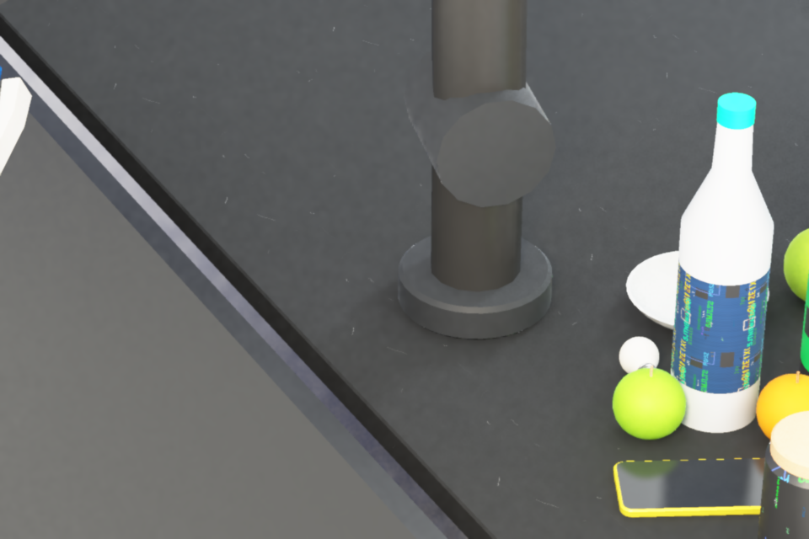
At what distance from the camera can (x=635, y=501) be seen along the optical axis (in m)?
2.41

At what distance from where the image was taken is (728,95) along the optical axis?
2376 mm

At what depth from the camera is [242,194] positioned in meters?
2.82

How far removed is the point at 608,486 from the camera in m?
2.44

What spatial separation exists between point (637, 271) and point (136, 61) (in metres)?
0.65

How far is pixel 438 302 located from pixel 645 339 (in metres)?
0.19

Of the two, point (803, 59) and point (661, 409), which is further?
point (803, 59)

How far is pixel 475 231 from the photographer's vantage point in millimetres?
2581

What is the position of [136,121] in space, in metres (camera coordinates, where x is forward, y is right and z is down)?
(2.930, -0.266, -0.147)

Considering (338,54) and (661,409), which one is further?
(338,54)

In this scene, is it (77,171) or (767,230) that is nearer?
(767,230)

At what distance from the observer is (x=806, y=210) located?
9.185 ft

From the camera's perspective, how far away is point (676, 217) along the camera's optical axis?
109.71 inches

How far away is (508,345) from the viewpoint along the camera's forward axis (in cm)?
260.6

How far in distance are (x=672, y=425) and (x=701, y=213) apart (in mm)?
188

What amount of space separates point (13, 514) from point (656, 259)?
0.79 metres

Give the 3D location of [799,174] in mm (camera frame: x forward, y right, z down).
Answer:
(2854, 382, -92)
